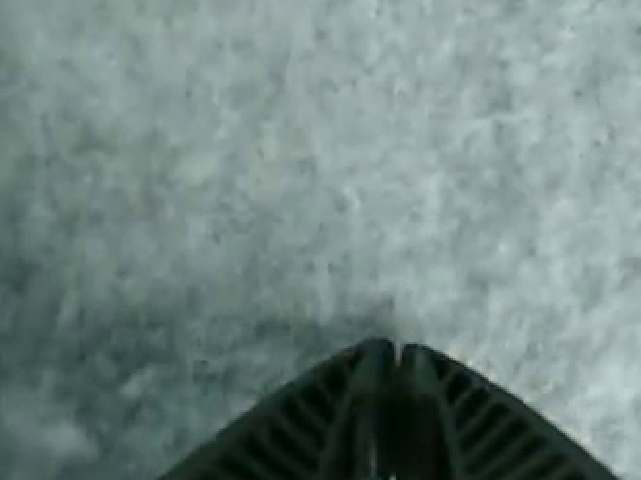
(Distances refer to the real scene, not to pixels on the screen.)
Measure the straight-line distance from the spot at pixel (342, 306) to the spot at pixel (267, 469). Around 3 centimeters.
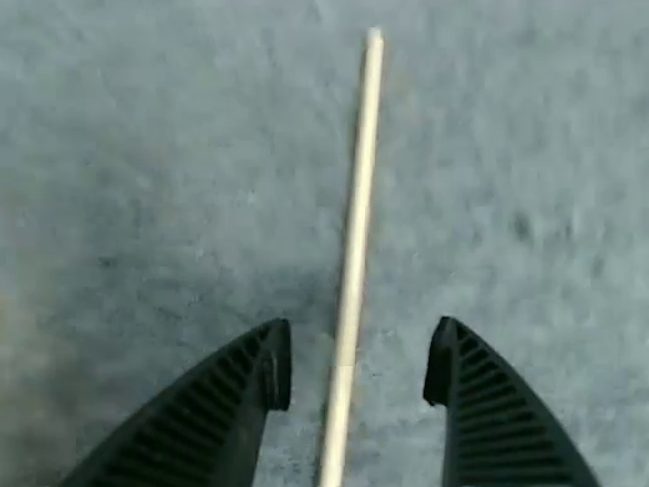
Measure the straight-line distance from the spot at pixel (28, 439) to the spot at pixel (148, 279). Around 6 centimeters.
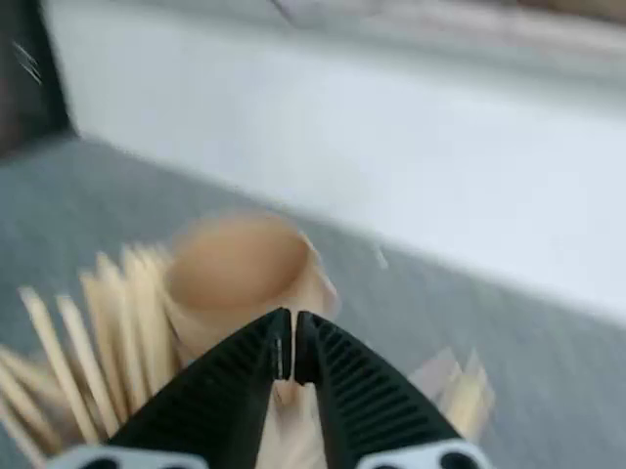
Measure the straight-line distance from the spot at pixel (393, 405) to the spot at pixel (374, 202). Around 43 centimeters.
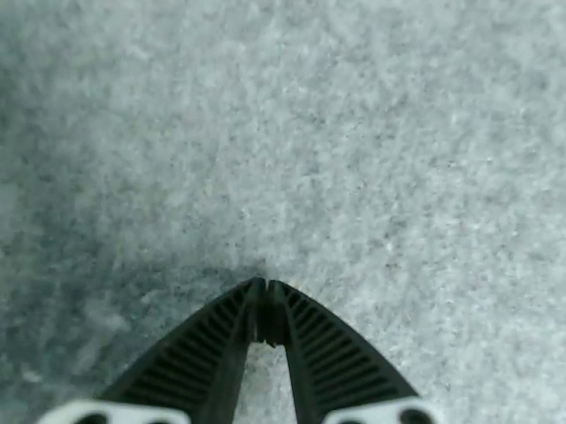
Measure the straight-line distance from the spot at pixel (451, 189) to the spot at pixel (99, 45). Around 12 centimeters.
